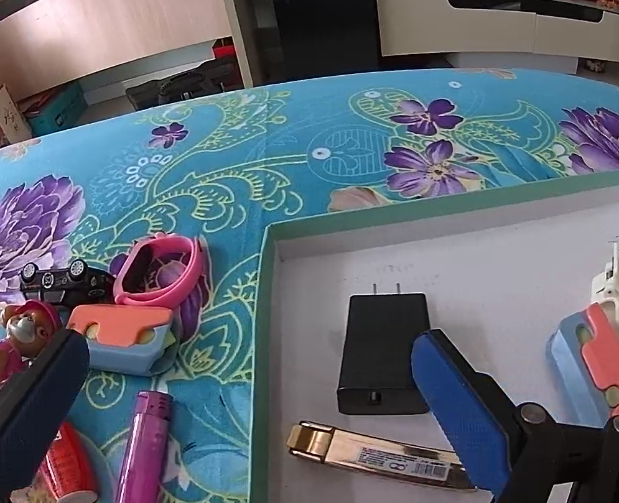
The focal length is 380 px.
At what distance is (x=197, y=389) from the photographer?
184 millimetres

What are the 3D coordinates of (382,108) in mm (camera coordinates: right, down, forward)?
(71, -129, 330)

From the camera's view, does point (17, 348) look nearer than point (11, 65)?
Yes

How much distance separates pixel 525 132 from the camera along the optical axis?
0.289 meters

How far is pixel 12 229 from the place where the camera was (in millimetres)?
286

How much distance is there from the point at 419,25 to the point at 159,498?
1.362 metres

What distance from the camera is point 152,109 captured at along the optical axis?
0.393 metres

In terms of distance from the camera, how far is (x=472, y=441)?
77 millimetres

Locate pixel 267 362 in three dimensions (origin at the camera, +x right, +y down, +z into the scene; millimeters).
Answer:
(-19, 52, 173)

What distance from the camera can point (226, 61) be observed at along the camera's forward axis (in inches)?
49.05

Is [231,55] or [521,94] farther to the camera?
[231,55]

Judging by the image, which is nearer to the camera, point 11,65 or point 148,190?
point 148,190

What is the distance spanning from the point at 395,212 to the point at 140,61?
1.603 m

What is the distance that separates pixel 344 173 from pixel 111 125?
29.2 centimetres

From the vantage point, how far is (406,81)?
356 mm

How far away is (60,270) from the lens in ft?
0.677

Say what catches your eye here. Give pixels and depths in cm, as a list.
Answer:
- gold clip (374, 455): 13.3 cm
- teal-rimmed tray (259, 355): 16.7 cm
- purple lighter (144, 461): 14.9 cm
- black charger (384, 355): 15.5 cm

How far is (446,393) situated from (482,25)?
1.411 metres
